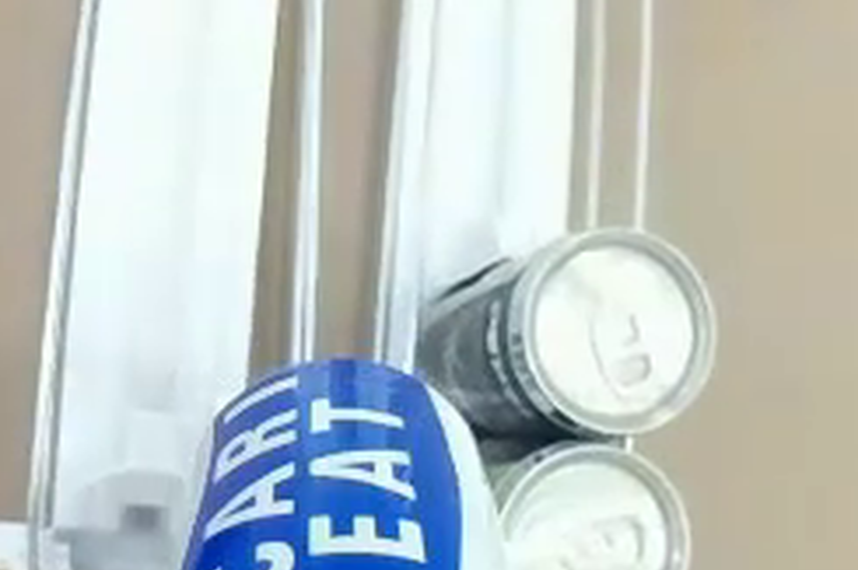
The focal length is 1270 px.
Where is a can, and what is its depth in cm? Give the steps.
Pixel: (586, 333)
Opposite edges: (564, 241), (573, 436)
Apparent span = √((573 - 564)² + (436 - 241)²) = 195 px
True span ≈ 5.1 cm
Depth = focal length × true span / apparent span = 1270 × 5.1 / 195 = 33.2 cm
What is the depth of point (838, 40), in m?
0.490
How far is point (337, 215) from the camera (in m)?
0.461
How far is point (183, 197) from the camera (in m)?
0.451
